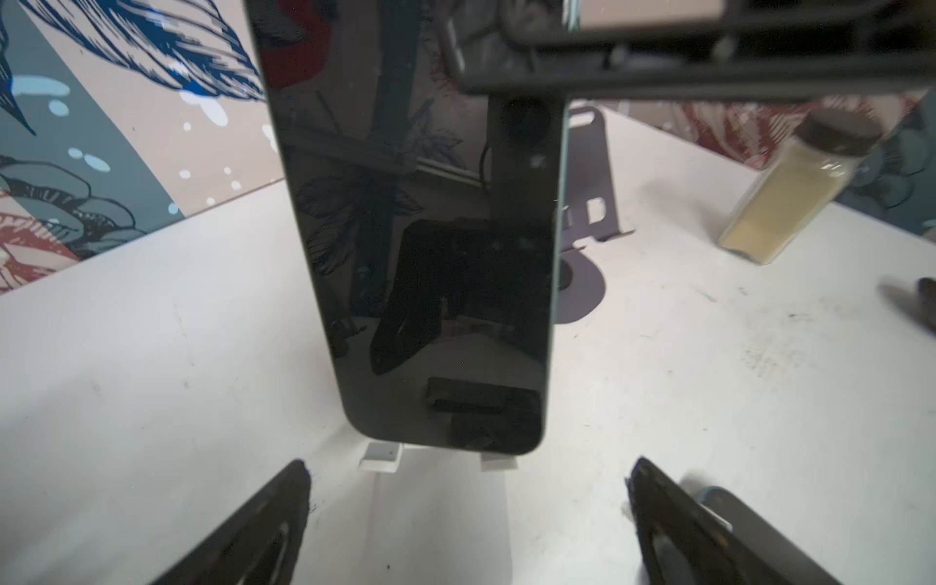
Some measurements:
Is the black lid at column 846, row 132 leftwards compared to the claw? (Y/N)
N.
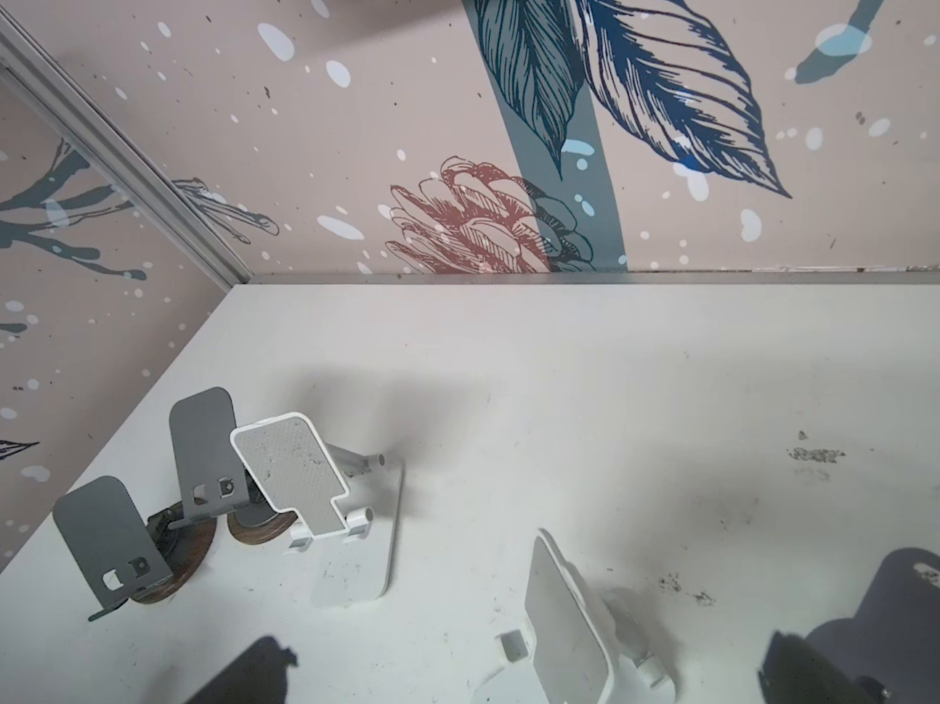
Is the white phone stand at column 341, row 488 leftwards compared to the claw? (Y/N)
Y.
